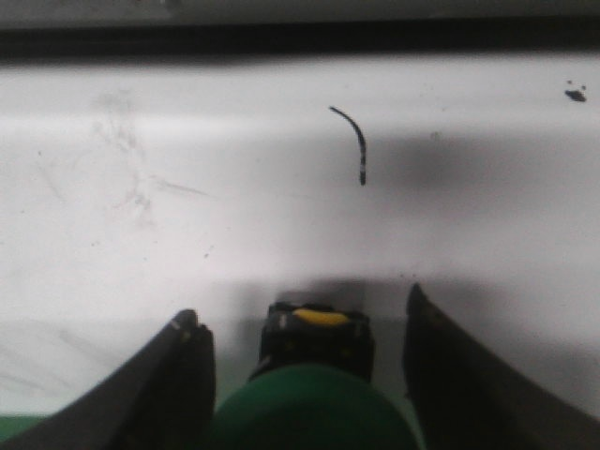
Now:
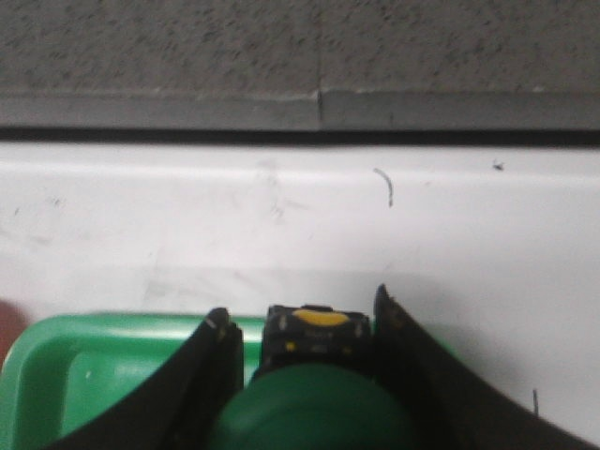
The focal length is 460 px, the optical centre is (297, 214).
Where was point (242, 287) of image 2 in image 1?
[76, 358]
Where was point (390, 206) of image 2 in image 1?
[362, 185]
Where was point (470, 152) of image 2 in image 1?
[518, 66]
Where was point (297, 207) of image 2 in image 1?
[180, 193]
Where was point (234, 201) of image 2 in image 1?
[52, 183]
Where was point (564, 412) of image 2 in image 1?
out of view
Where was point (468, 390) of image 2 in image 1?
on the gripper
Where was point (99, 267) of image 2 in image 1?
out of view
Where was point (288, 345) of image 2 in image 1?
moved
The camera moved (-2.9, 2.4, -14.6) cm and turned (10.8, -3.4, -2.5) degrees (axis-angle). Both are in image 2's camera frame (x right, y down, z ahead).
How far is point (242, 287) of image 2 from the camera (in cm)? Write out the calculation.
Same point in image 1: (76, 358)
Lens distortion: small
With the camera's turn undone = (76, 358) rotated by (-10.8, 3.4, 2.5) degrees = (85, 445)
Parallax in y = 445 - 287 = 158 px
Pixels from centre = 445 - 214 = 231 px
Depth = (focal length * move down - pixels from centre * move ahead) / parallax = (460 * 2.4 - 231 * (-14.6)) / 158 = (1104 - (-3372.6)) / 158 = 4476.6 / 158 = 28.3 cm
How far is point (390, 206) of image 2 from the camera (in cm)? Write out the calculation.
Same point in image 1: (362, 185)
Lens distortion: small
With the camera's turn undone = (362, 185) rotated by (-10.8, 3.4, 2.5) degrees = (390, 276)
Parallax in y = 276 - 206 = 70 px
Pixels from centre = 276 - 214 = 62 px
Depth = (focal length * move down - pixels from centre * move ahead) / parallax = (460 * 2.4 - 62 * (-14.6)) / 70 = (1104 - (-905.2)) / 70 = 2009.2 / 70 = 28.7 cm
